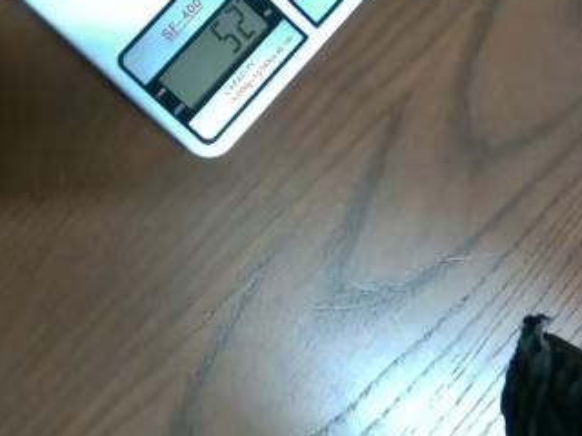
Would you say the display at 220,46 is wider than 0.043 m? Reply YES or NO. NO
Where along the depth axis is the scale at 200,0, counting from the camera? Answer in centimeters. 26.0 cm
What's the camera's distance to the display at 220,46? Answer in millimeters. 262 mm
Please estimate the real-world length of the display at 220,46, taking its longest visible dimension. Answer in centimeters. 5.2 cm
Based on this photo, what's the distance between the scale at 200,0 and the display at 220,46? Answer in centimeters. 2.2 cm
